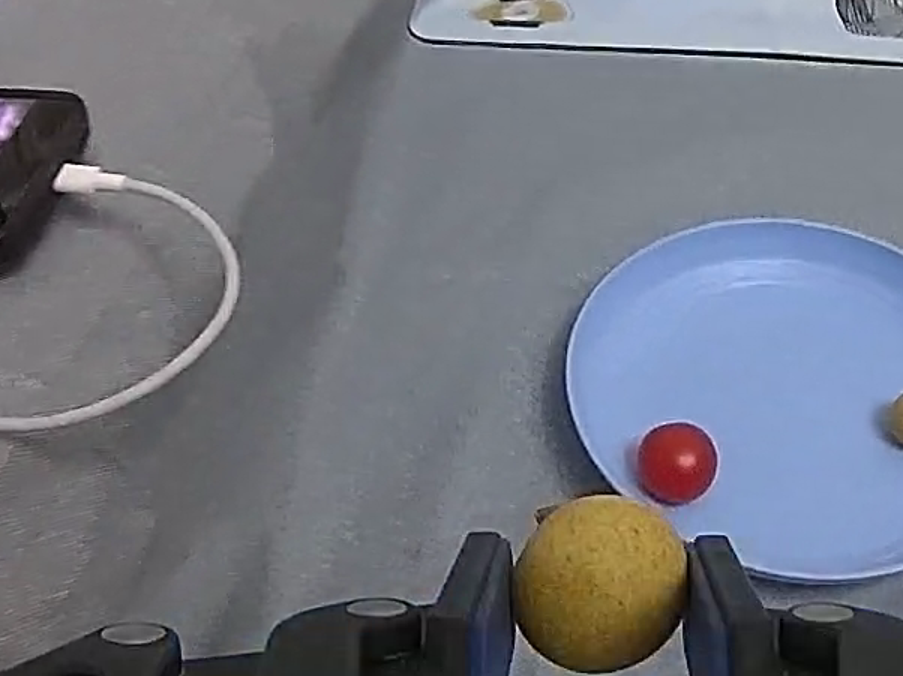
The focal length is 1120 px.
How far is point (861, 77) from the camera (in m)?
0.665
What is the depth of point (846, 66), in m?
0.672
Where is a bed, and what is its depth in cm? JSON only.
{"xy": [338, 131], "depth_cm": 51.5}
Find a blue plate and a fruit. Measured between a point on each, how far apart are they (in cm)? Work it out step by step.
Blue plate: at (788, 281), depth ~ 52.3 cm
Fruit: at (600, 603), depth ~ 12.8 cm
Difference across the image ~ 9.6 cm
Depth difference = 52.3 - 12.8 = 39.5 cm
Total distance = sqrt(difference across the image**2 + depth difference**2) = sqrt(9.6**2 + 39.5**2) = 40.6 cm
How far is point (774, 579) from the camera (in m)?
0.405
